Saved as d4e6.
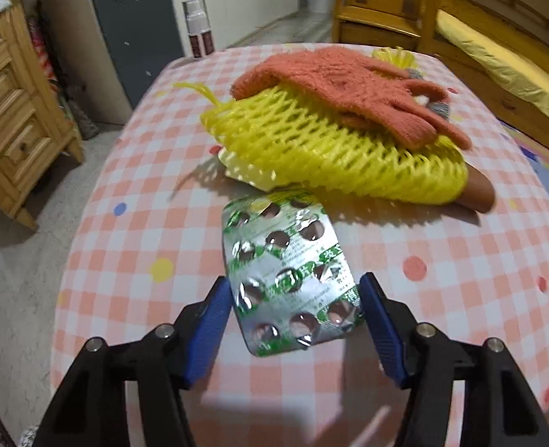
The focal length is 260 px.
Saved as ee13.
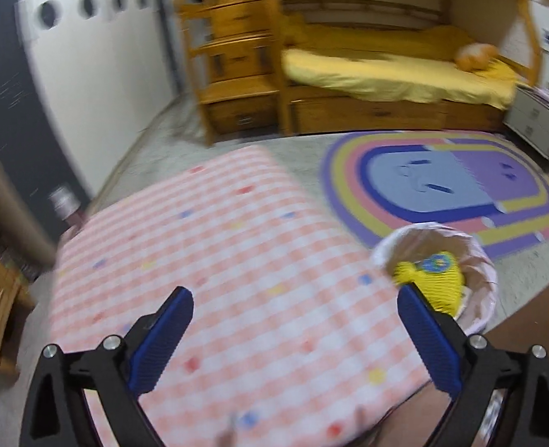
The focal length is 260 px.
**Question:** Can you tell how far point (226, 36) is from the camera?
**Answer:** Along the camera's viewing axis, point (226, 36) is 146.8 cm out.

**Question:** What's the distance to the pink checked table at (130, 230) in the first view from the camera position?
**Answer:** The distance from the camera to the pink checked table at (130, 230) in the first view comes out to 15.4 cm.

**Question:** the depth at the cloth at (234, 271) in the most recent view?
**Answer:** The cloth at (234, 271) in the most recent view is at a depth of 28.6 cm.

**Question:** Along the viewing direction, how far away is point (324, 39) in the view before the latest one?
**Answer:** The estimated depth of point (324, 39) in the view before the latest one from the camera is 136.4 cm.

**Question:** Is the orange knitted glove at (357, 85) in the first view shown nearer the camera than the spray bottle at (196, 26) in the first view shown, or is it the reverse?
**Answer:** In the comparison between the orange knitted glove at (357, 85) in the first view shown and the spray bottle at (196, 26) in the first view shown, the closer to the camera is the orange knitted glove.

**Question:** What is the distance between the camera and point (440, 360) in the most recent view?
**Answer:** The photo places point (440, 360) in the most recent view at a depth of 6.3 cm.

